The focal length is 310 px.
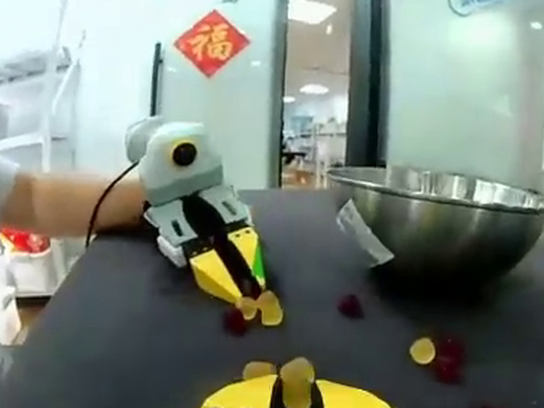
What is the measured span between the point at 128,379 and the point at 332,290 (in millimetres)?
164

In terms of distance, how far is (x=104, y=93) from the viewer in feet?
5.367

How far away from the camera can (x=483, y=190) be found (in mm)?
264

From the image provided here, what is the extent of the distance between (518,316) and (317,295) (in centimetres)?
17.0

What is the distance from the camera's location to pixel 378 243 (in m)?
0.200

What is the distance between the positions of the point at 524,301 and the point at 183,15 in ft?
6.725

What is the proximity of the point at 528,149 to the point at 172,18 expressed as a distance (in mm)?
1922

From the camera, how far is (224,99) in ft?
5.732

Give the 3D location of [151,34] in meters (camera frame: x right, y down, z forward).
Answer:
(-0.762, -1.071, 1.590)

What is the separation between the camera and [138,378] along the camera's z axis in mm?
125

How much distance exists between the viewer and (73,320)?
166mm

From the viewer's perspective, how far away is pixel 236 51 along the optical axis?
66.75 inches

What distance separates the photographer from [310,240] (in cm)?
36.0

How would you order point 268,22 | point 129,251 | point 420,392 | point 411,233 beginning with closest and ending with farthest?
1. point 420,392
2. point 411,233
3. point 129,251
4. point 268,22

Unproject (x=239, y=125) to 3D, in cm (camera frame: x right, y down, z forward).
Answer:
(-19.8, -47.5, 179.2)

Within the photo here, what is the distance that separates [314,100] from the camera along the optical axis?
6.444ft

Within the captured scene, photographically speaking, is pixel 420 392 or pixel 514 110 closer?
pixel 420 392

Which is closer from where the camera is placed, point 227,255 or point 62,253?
point 227,255

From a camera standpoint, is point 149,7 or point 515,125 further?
point 149,7

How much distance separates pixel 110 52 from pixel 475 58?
1.923 metres

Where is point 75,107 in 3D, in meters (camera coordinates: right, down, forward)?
(-1.284, -0.657, 1.634)

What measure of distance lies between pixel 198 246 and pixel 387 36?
916mm

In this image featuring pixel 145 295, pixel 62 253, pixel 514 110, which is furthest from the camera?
pixel 62 253
